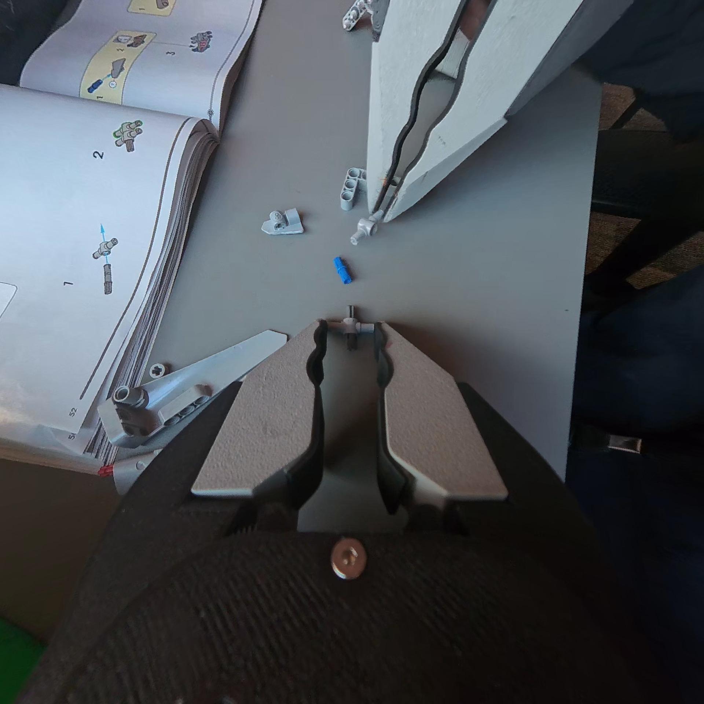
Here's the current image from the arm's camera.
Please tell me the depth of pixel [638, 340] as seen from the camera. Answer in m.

0.184 m

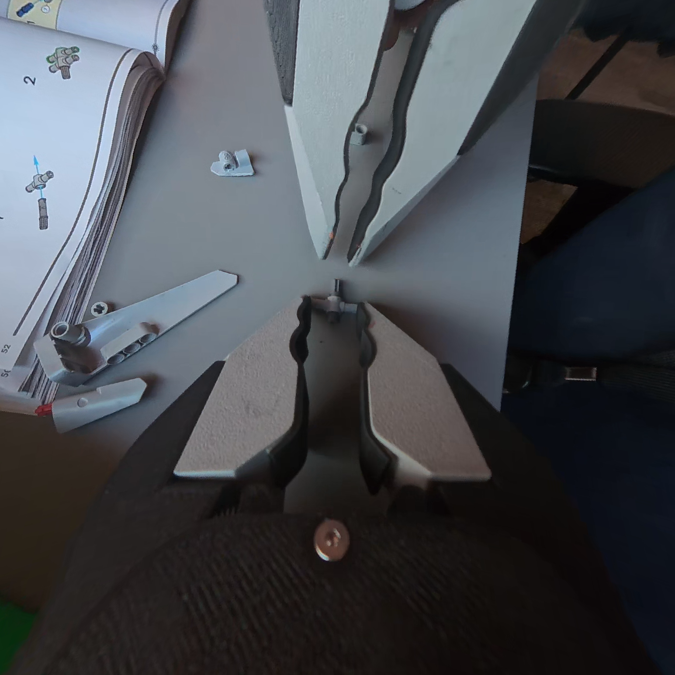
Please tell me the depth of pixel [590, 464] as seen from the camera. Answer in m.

0.157 m

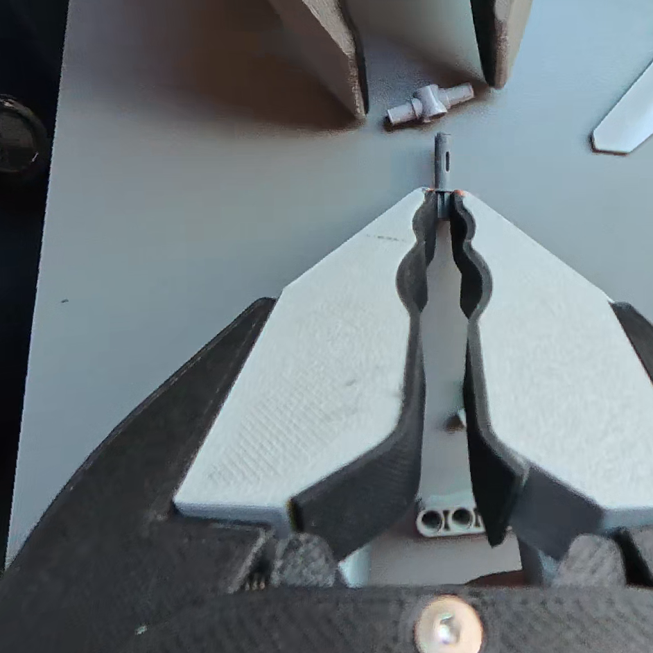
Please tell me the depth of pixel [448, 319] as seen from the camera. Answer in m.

0.153 m

